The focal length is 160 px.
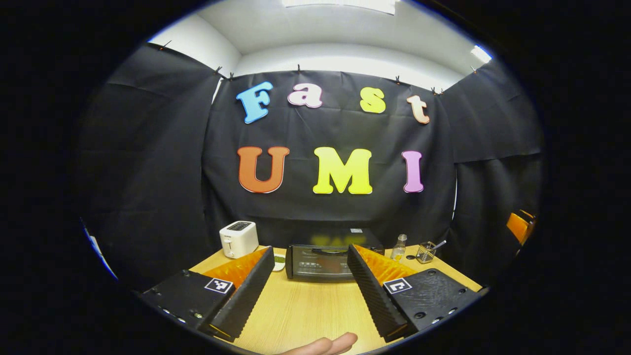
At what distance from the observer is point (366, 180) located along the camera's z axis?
0.843 m

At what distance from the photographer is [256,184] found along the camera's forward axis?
2.727 feet

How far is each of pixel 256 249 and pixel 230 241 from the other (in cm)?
20.6

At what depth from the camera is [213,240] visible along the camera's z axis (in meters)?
0.803

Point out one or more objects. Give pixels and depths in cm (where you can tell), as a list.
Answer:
- wire-mesh cup [426,252]
- black box-shaped electric oven [323,259]: 45.3 cm
- small clear glass bottle [399,246]
- white two-slot toaster [238,238]: 54.8 cm
- light wooden table [305,311]

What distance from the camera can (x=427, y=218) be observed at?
80.8 cm

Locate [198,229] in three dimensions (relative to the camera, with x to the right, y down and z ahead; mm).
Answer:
(-672, 327, 697)

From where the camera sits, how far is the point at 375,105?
87.0cm

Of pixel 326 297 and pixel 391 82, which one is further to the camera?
pixel 391 82

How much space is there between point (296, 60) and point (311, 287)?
1.552m

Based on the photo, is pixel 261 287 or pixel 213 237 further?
pixel 213 237

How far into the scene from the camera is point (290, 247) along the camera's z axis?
0.453 m

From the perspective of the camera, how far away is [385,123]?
2.834 feet

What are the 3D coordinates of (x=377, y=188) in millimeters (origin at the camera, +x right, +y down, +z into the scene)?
(364, 57, 835)

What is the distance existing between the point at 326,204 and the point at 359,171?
0.276 meters

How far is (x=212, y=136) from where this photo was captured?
2.528 feet

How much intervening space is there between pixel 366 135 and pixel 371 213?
1.681ft

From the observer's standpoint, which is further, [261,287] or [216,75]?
[216,75]
